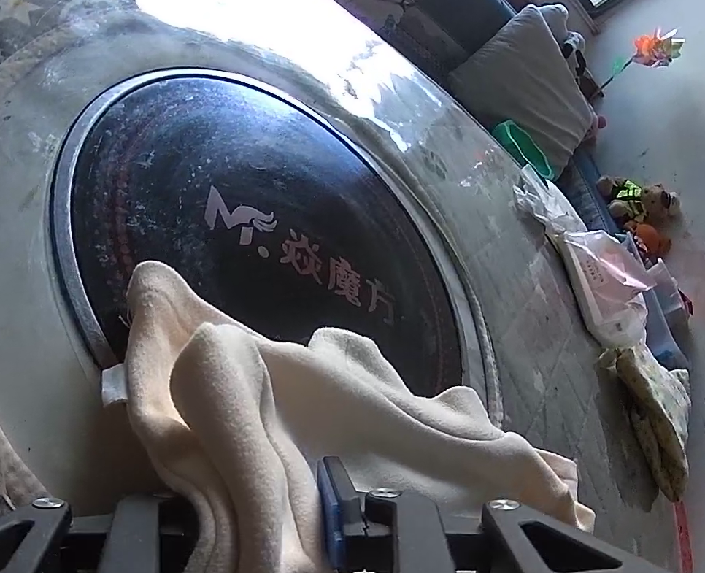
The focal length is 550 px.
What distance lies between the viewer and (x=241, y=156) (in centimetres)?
25.1

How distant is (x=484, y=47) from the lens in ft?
5.798

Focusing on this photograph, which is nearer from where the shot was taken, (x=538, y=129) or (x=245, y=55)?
(x=245, y=55)

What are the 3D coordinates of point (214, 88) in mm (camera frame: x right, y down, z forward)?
(-68, -104, 263)

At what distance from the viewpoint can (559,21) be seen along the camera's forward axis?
1.846m

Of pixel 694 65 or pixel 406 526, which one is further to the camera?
pixel 694 65

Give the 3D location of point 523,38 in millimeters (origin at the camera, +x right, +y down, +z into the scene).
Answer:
(631, -889, 1738)

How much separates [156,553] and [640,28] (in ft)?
9.824

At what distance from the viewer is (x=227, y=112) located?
0.260m

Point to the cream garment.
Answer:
(275,411)

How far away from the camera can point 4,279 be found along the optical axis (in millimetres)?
138

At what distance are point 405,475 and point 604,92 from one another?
8.653 feet

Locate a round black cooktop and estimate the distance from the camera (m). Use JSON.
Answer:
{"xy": [268, 206], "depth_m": 0.247}

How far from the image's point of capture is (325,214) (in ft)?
0.912

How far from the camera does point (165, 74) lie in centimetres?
23.9

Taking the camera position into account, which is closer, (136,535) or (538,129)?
(136,535)

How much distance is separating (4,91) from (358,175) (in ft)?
0.678

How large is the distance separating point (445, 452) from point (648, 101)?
2.492 meters

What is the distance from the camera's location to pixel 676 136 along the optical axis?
6.355ft
